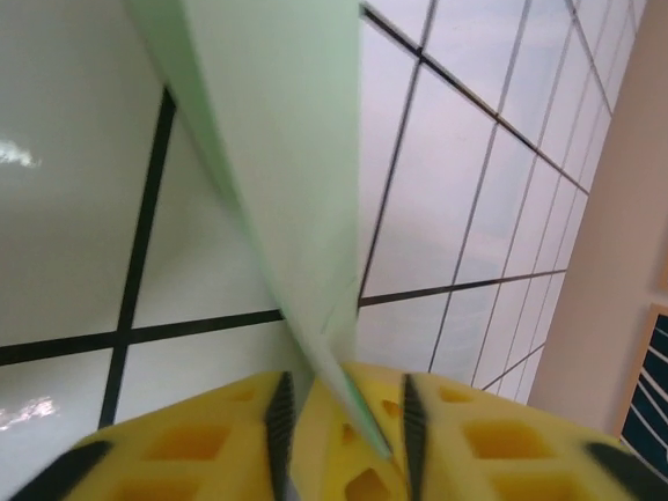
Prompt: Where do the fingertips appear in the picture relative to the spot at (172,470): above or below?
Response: above

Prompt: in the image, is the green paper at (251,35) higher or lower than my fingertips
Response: higher

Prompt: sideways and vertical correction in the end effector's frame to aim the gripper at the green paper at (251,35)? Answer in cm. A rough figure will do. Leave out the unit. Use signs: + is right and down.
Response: -2, -6

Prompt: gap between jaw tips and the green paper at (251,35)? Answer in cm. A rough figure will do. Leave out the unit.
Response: 9

